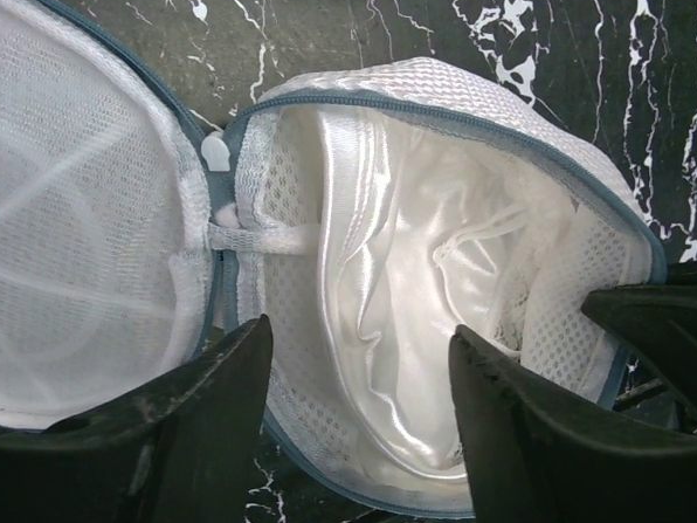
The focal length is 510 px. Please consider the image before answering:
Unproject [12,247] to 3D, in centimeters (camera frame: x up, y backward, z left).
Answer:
(0.6, -20.7, 13.6)

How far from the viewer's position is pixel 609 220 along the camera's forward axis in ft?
0.628

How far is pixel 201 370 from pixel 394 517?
26.4 cm

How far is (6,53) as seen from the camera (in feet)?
0.618

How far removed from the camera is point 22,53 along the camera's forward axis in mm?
190

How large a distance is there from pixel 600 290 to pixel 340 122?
0.401 ft

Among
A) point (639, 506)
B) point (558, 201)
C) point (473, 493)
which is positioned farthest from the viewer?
point (558, 201)

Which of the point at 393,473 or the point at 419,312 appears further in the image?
the point at 419,312

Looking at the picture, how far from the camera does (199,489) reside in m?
0.088

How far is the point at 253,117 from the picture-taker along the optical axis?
155 millimetres

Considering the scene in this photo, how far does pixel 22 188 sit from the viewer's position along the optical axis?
0.203 metres

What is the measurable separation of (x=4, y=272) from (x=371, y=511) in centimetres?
23.8

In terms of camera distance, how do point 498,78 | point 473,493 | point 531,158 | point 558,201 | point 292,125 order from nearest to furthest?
point 473,493, point 292,125, point 531,158, point 558,201, point 498,78

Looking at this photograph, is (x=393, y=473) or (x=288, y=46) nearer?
(x=393, y=473)

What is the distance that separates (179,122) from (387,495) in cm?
17.0

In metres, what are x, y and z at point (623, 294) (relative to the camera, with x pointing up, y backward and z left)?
(-0.012, -0.189, -0.105)

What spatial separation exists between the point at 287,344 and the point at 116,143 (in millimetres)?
112

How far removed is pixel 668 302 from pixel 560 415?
0.129 m

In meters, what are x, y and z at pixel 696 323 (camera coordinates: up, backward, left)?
(-0.022, -0.171, -0.121)

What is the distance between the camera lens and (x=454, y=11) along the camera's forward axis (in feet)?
0.834

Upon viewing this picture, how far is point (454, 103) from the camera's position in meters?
0.167

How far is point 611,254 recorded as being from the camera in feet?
0.642

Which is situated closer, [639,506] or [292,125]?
[639,506]
